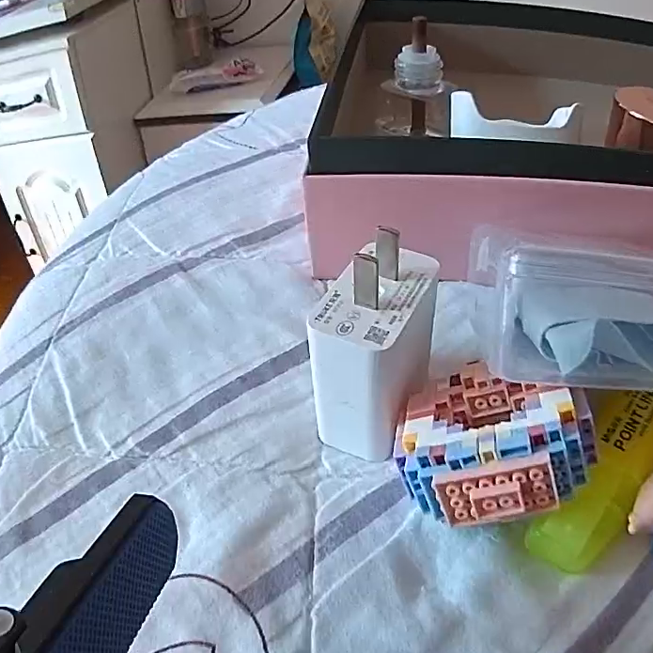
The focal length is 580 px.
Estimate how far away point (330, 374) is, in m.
0.146
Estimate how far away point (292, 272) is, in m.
0.222
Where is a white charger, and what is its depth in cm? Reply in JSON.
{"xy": [374, 318], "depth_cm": 14.1}
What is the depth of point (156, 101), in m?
1.066
